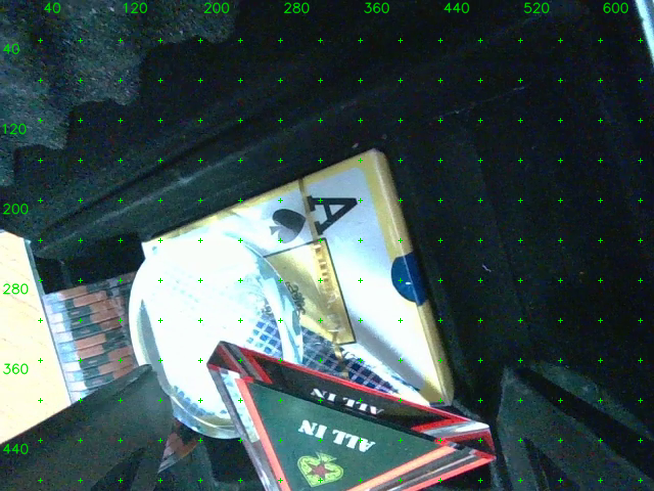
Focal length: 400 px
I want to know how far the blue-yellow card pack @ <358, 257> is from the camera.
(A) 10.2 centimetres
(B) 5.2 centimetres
A
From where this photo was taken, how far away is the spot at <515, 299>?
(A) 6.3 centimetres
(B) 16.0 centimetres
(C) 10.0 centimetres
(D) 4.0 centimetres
C
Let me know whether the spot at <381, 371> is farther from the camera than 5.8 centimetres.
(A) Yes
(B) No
A
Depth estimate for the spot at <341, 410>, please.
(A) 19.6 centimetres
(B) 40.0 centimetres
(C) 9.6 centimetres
C
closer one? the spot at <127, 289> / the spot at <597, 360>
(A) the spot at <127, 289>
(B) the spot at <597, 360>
B
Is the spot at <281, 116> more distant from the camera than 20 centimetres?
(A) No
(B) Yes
A
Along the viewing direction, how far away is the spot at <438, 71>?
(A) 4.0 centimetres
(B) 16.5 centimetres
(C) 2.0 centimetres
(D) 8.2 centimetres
D
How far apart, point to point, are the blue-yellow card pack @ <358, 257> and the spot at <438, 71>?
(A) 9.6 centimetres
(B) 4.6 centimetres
B
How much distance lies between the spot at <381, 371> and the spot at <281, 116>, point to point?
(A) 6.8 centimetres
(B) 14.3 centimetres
A
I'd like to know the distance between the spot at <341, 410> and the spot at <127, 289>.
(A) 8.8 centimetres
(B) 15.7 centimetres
A
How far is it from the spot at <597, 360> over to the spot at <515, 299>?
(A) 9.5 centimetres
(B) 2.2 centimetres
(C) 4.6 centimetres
B
